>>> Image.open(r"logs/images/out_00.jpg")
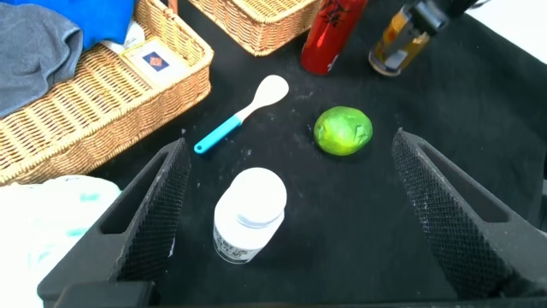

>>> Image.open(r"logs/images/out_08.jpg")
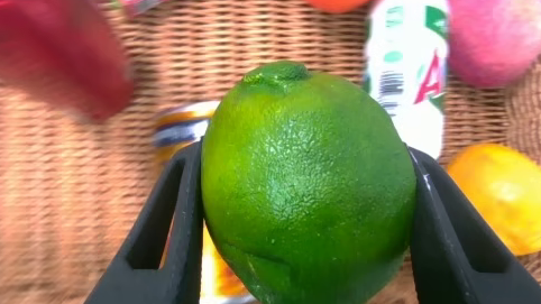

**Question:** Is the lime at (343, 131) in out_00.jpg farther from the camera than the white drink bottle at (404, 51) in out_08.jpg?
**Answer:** Yes.

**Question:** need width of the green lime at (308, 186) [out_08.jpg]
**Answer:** 0.072m.

